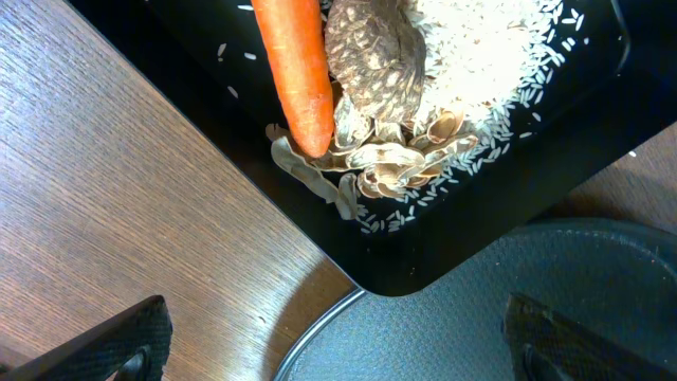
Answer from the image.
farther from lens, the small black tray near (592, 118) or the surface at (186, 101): The small black tray near (592, 118).
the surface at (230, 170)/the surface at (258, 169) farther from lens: The surface at (230, 170).
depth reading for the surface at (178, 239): 19.4 cm.
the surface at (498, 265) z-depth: 21.8 cm.
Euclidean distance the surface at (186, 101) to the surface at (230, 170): 5.6 cm.
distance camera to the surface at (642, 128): 14.7 cm.
